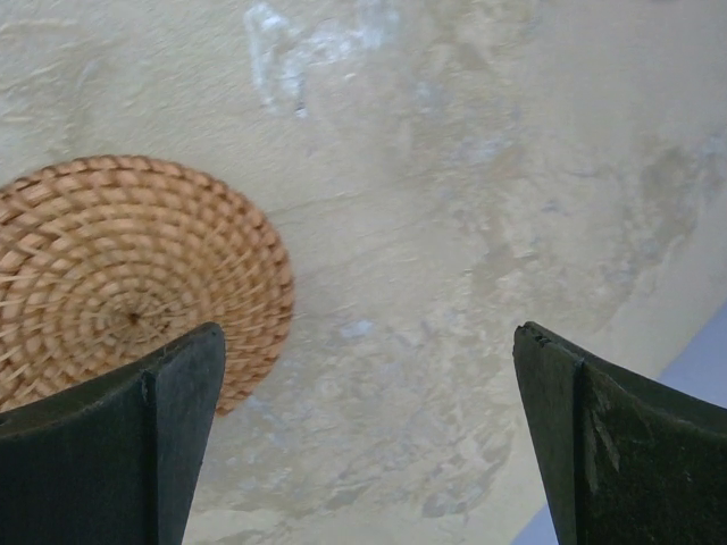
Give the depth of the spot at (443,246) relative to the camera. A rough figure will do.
~22 cm.
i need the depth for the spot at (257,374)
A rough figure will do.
~20 cm.
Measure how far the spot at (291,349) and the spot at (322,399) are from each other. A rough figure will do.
~3 cm.
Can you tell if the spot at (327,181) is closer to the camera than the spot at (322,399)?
Yes.
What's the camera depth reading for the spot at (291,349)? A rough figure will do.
~20 cm.
